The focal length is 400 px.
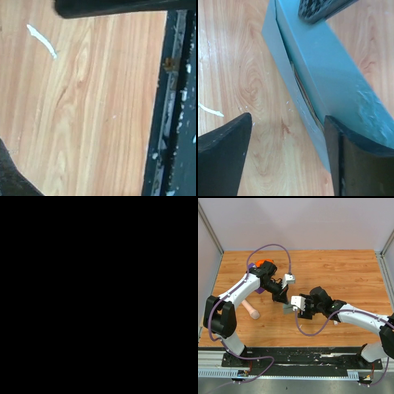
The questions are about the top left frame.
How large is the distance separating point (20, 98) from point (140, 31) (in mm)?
119

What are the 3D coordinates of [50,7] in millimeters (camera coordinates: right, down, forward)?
(-35, -67, 297)

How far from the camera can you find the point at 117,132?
338 millimetres

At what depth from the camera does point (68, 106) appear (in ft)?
1.018

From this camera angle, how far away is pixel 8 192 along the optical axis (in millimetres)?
91

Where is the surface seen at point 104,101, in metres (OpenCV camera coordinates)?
(0.004, 0.003, 0.329)

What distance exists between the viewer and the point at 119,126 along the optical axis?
0.339 meters

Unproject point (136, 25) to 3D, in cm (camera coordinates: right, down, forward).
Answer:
(2.9, -5.8, 34.3)

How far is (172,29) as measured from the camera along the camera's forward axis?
1.213ft

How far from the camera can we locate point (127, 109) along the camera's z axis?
13.48 inches

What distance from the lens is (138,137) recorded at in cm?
35.1

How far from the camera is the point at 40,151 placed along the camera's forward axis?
298 mm

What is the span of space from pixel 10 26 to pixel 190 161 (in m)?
0.203

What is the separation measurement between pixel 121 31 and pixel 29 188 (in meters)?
0.253

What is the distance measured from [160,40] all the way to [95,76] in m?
0.070

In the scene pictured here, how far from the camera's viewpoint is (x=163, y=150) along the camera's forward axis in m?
0.370
